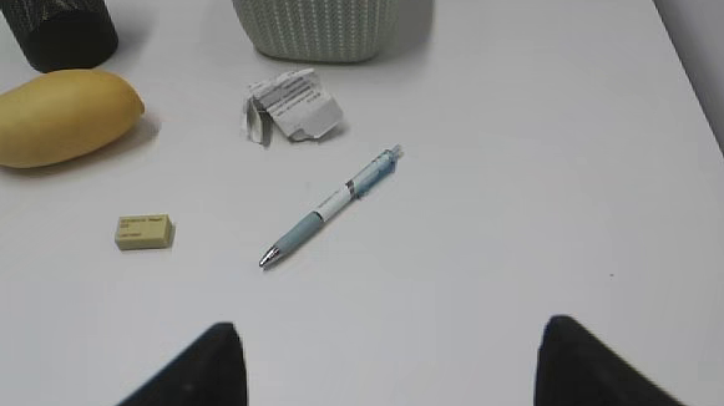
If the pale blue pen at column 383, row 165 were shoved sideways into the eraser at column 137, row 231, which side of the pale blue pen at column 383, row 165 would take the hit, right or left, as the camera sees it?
left
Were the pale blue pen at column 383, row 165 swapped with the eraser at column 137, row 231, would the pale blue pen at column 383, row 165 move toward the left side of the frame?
yes
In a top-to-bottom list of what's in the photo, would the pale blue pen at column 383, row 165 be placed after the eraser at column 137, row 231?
no
